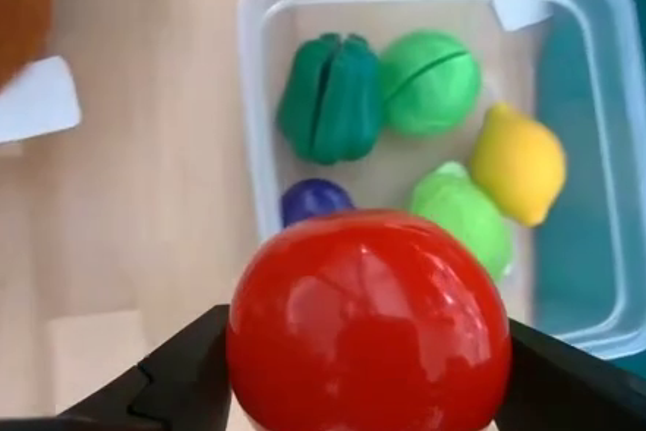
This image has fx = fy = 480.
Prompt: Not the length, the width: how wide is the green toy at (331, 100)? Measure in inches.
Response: About 1.7 inches.

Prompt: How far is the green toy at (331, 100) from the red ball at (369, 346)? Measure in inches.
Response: About 5.4 inches.

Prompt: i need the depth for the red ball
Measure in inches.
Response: About 3.3 inches.

